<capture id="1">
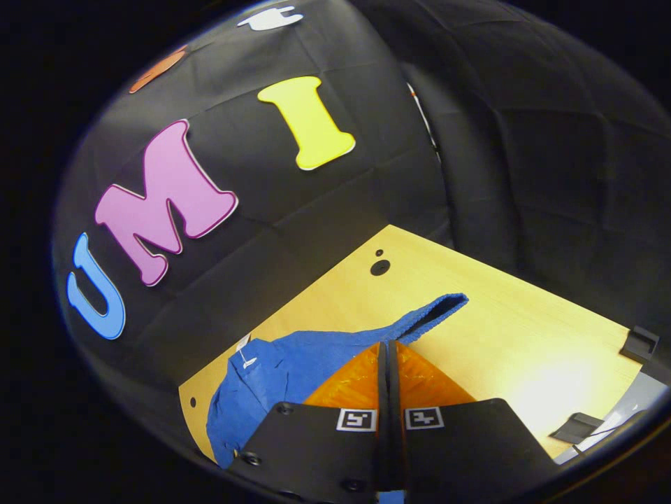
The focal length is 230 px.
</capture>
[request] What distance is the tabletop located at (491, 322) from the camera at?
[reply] I'd estimate 27.7 cm.
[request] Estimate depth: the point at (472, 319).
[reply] Depth: 30.2 cm.
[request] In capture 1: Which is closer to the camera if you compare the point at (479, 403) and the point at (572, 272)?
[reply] Should be the point at (479, 403).
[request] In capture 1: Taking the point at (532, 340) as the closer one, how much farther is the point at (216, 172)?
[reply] I'd say 20.4 cm.
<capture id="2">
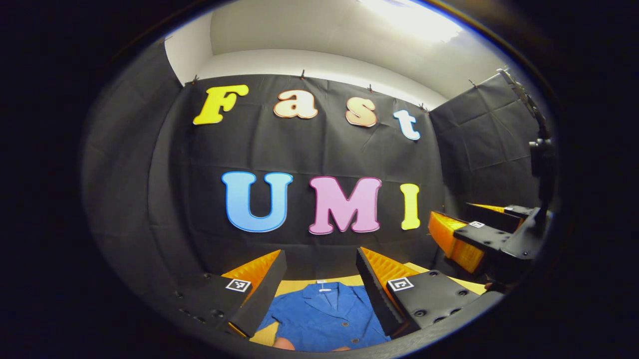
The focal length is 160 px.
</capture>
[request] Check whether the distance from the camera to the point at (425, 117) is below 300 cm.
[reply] Yes
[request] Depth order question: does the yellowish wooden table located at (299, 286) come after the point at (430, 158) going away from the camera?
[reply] No
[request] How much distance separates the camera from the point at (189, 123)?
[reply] Roughly 61.7 cm from the viewpoint.
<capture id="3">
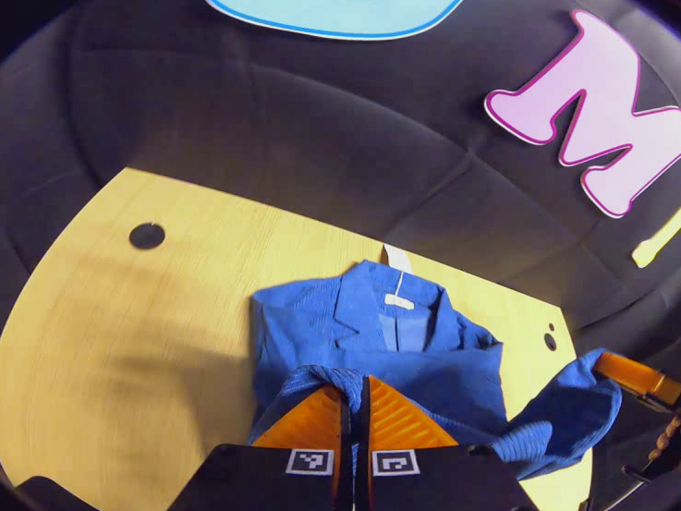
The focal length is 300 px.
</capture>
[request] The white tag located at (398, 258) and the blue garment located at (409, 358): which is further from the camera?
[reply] The white tag is further.
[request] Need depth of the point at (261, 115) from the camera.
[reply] About 34.2 cm from the camera.
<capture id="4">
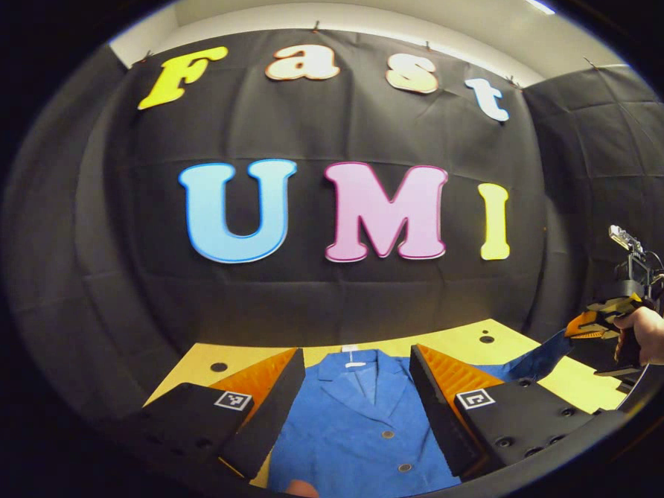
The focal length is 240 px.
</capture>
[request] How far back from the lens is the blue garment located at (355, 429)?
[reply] Depth: 33.8 cm.
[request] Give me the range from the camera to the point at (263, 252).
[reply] It's about 63.7 cm away.
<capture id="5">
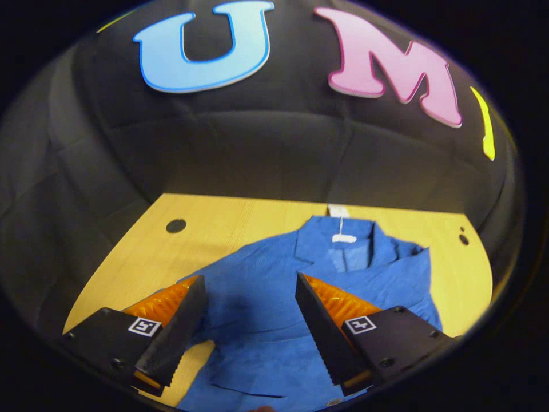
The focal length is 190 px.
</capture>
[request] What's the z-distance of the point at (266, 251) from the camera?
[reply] Its depth is about 35.1 cm.
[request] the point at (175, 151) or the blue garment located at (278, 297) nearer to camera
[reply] The blue garment located at (278, 297), I think.
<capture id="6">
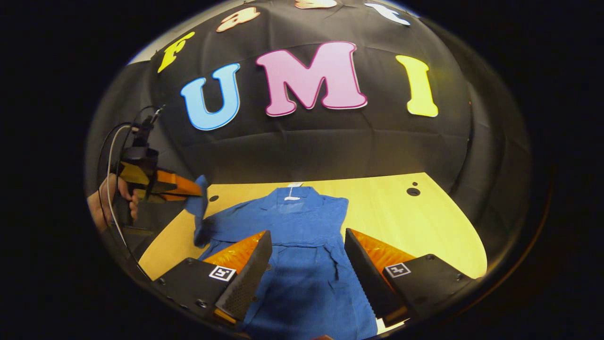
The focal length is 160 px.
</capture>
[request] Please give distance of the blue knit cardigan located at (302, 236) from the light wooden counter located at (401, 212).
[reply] Somewhere around 29.6 cm.
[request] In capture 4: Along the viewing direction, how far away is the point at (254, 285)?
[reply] Approximately 66.3 cm.
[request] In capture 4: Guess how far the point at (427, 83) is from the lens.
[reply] 64.7 cm or so.
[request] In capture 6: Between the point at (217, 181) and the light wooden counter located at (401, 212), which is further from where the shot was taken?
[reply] the point at (217, 181)
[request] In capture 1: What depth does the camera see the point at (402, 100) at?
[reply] I'd estimate 49.6 cm.
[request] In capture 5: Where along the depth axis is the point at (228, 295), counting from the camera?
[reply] 25.8 cm from the camera.
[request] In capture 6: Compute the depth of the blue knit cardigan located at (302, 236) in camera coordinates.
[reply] The depth is 33.9 cm.
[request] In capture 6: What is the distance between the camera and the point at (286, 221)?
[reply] It's roughly 41.7 cm from the lens.
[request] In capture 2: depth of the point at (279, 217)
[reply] It's 68.9 cm away.
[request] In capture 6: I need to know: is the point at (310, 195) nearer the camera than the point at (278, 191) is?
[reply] Yes
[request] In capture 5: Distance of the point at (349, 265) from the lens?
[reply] I'd estimate 31.9 cm.
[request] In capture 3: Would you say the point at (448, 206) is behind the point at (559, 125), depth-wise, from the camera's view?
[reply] Yes
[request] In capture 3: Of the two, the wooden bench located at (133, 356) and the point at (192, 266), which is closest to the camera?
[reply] I'd say the wooden bench located at (133, 356).
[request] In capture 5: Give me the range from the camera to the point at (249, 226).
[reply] Estimated at 42.5 cm.
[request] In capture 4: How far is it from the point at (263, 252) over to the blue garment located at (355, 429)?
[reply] Roughly 54.1 cm in a straight line.
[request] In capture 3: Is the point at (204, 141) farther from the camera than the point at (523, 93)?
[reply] Yes
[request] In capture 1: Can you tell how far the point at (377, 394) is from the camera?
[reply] The point at (377, 394) sits about 7.7 cm away.
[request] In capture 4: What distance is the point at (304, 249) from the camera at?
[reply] 67.0 cm.
